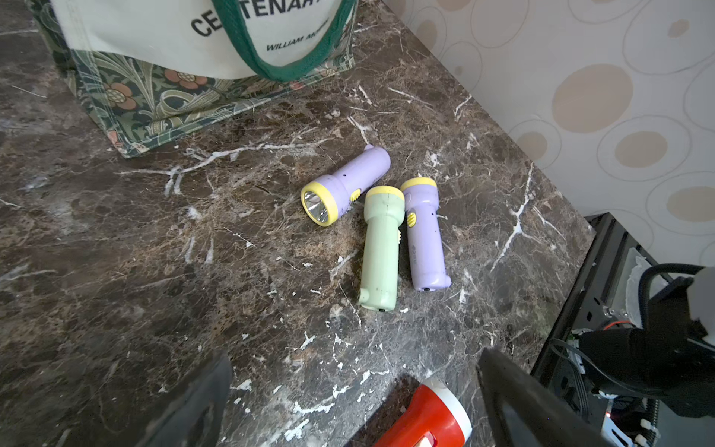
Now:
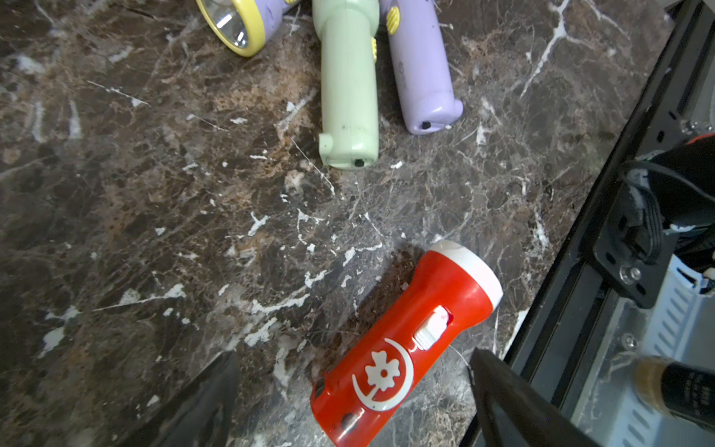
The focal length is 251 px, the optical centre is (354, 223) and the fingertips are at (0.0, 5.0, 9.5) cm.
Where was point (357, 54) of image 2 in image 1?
[389, 244]
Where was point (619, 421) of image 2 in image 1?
out of view
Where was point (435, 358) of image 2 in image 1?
out of view
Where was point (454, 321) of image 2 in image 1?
[438, 445]
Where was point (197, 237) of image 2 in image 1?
[267, 344]
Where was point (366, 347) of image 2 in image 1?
out of view
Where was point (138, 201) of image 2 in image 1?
[236, 312]
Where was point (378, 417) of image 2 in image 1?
out of view
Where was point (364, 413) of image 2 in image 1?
out of view
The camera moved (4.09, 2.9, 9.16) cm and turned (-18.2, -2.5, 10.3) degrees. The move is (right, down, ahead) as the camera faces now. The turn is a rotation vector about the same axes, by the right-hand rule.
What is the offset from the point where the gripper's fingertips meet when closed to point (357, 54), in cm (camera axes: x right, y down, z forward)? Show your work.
Match in image 1: (389, 244)
Lens distortion: small, but non-square pixels can throw off triangulation
Estimated depth ≈ 15.6 cm
Right of the camera ≈ 0.2 cm
Down from the camera ≈ -9.8 cm
Offset = (right, down, depth) - fingertips = (0.2, -9.8, 15.6) - (0.0, 5.0, 9.5) = (0.2, -14.8, 6.1) cm
Between the fingers? no
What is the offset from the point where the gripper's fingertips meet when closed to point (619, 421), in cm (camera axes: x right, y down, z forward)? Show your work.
Match in image 1: out of view, so can't triangulate
Estimated depth ≈ 18.4 cm
Right of the camera ≈ 19.6 cm
Down from the camera ≈ 13.7 cm
Offset = (right, down, depth) - fingertips = (19.6, 13.7, 18.4) - (0.0, 5.0, 9.5) = (19.6, 8.7, 8.9) cm
Between the fingers? no
